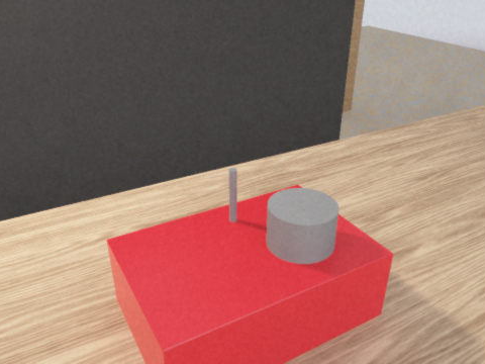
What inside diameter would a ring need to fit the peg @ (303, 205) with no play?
~1.7 inches
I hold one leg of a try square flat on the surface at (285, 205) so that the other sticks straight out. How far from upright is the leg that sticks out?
~0°
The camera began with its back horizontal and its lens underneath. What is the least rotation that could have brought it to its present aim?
~62°
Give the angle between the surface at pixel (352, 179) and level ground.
~0°
